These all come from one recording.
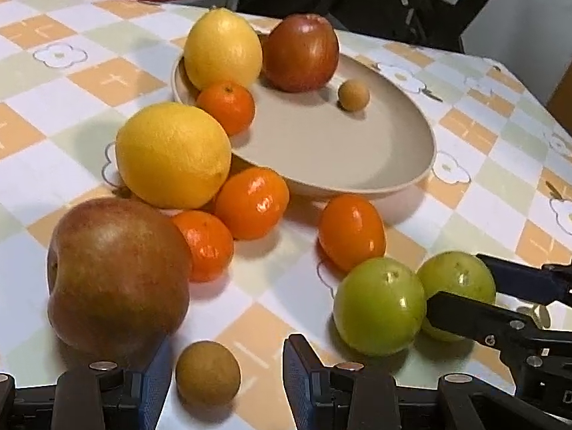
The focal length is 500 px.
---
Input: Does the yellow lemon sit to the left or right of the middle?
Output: left
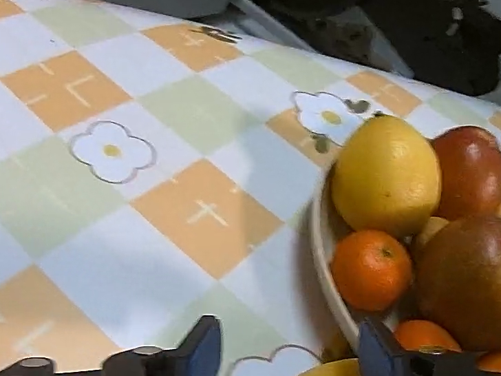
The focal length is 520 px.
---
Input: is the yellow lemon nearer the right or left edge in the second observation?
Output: right
